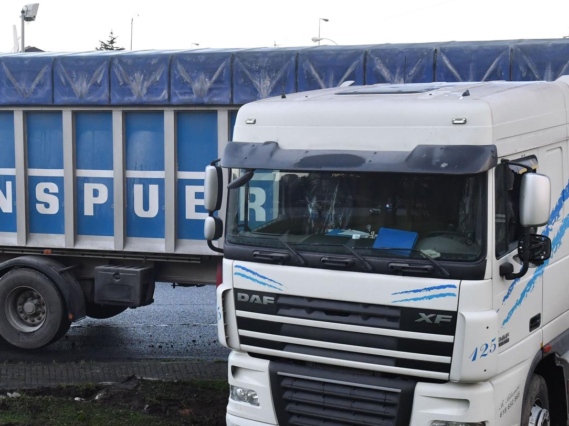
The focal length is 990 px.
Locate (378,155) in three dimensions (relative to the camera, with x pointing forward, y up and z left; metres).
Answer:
(6.78, 0.38, -0.63)

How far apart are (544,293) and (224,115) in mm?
4430

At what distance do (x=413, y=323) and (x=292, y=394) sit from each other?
1.11 meters

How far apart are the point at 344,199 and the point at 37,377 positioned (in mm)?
4941

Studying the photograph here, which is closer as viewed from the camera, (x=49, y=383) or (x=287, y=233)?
(x=287, y=233)

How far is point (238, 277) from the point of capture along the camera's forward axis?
7181mm

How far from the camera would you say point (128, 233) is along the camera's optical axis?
11.4 metres

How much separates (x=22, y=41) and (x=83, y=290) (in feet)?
39.1

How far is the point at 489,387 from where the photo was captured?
672 cm

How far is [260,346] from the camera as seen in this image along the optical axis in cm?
715

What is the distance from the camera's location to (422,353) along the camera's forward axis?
6.58 m

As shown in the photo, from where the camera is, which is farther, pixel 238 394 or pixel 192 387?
pixel 192 387

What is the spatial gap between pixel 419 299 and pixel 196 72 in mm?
5100

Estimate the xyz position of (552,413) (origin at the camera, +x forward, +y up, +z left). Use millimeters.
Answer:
(8433, -1679, -2231)

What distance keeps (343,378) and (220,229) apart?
1658mm

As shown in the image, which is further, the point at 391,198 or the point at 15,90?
the point at 15,90

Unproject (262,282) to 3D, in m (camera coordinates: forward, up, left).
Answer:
(7.04, -0.49, 0.16)

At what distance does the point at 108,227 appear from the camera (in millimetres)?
11490

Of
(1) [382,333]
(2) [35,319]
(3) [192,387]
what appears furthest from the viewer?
(2) [35,319]

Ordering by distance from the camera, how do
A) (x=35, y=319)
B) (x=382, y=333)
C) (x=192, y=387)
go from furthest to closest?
1. (x=35, y=319)
2. (x=192, y=387)
3. (x=382, y=333)

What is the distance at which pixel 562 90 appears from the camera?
821cm

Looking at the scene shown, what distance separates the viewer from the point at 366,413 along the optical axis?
6879 mm

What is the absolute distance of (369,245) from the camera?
676cm
